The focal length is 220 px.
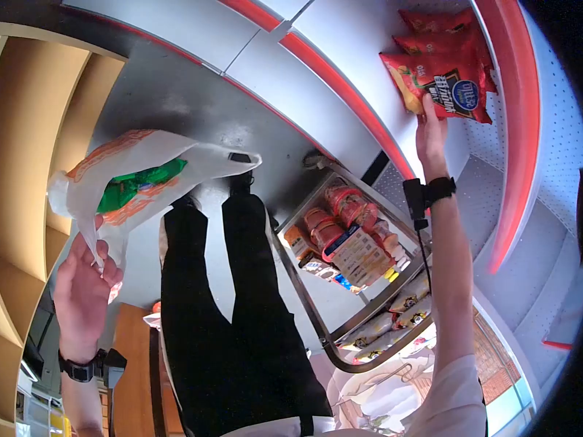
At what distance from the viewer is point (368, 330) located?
0.535 meters

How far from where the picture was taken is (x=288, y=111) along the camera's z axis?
0.679m

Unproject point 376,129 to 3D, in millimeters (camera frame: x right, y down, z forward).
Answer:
(174, -175, 400)

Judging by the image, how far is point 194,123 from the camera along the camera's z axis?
0.743 meters

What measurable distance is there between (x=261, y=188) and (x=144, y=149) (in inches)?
24.50

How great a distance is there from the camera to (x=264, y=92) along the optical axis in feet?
2.055

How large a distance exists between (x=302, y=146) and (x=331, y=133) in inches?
9.47

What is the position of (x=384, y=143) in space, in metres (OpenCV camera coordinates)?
(0.204, -0.158, 0.434)

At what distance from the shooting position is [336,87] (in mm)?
335

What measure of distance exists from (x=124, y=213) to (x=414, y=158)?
691 millimetres

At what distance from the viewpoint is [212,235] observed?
775 millimetres

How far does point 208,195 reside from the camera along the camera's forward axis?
0.940 metres

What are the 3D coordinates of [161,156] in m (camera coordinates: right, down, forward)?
(-0.262, -0.131, 0.389)

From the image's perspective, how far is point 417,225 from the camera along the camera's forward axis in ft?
1.149

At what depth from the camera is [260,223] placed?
2.663ft

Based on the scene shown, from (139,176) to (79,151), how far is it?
451mm
